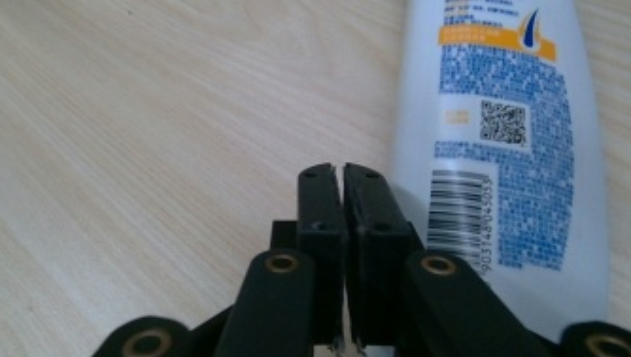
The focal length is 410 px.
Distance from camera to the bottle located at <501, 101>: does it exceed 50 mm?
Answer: Yes
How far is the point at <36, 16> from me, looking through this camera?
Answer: Looks like 204 mm.
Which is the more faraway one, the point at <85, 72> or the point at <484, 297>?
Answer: the point at <85, 72>
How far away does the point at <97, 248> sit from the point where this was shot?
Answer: 148 mm, roughly.
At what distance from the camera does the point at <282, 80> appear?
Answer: Close to 170 mm.
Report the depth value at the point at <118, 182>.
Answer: Depth: 158 mm.
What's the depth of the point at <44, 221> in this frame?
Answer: That's 154 mm.
